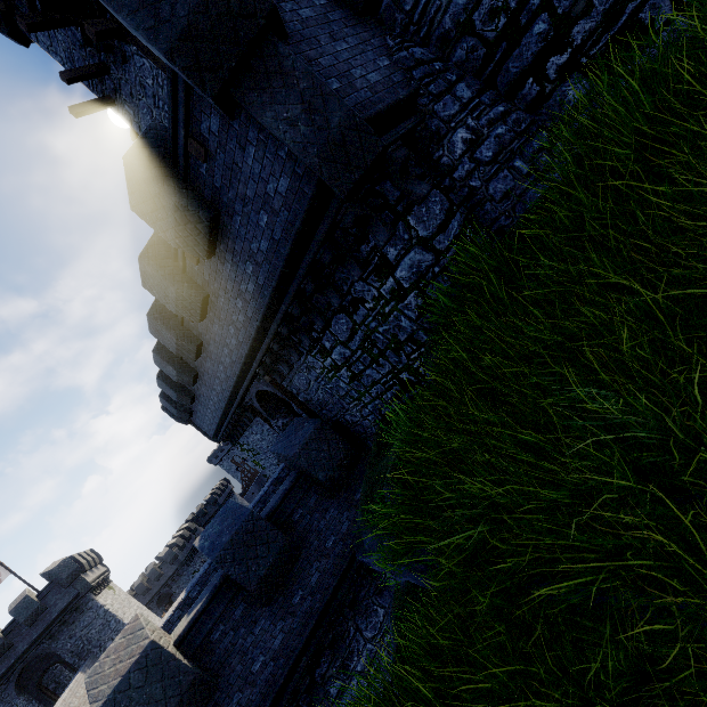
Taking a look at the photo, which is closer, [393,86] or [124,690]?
[393,86]

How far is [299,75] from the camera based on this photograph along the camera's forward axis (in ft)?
15.5

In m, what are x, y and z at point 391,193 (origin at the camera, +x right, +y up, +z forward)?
(0.59, 2.48, 5.66)

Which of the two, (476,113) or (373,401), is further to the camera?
(373,401)

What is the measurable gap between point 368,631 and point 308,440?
5.48m

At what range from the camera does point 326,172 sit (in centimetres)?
498

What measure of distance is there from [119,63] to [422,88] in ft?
42.1

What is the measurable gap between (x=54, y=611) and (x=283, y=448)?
3167 centimetres

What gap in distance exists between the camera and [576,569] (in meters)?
2.36

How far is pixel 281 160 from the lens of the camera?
211 inches

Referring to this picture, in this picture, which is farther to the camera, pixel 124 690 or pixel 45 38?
pixel 45 38

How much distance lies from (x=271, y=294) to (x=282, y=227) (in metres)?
1.83

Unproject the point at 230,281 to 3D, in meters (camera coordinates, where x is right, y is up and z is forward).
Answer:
(-2.83, 1.66, 8.43)

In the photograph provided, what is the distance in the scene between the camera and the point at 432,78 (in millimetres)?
5961

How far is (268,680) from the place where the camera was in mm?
8425

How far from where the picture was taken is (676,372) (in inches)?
89.4

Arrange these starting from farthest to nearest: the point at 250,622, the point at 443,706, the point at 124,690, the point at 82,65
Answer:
the point at 82,65 → the point at 250,622 → the point at 124,690 → the point at 443,706

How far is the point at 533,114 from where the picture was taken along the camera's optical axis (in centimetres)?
607

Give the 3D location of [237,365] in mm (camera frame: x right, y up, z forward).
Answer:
(-3713, -391, 11733)

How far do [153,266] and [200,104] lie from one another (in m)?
4.76

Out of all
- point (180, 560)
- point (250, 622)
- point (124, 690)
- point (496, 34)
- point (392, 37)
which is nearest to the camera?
point (496, 34)

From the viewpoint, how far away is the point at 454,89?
5960mm

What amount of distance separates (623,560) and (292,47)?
264 inches
